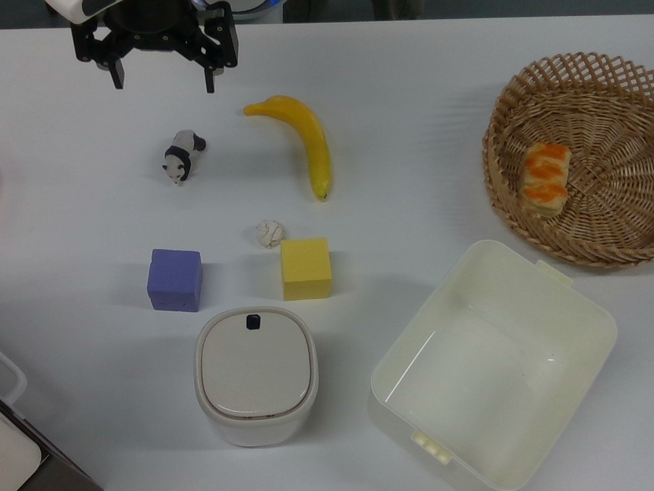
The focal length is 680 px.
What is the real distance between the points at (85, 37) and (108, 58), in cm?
3.1
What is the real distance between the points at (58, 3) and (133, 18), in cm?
8.1
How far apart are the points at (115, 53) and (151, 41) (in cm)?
3.8
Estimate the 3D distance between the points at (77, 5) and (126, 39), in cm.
11.6
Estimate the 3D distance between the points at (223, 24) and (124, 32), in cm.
9.2
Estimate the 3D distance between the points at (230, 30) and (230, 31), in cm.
0.1
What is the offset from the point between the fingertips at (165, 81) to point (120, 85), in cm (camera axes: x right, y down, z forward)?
-4.5, 0.6, -0.7
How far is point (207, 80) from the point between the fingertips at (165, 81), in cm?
5.1
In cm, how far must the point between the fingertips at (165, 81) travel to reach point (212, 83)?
5.1
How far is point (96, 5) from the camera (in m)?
0.510
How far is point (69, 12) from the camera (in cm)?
49.7
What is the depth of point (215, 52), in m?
0.654
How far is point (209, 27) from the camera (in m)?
0.616
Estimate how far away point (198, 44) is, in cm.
64.0
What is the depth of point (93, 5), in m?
0.508
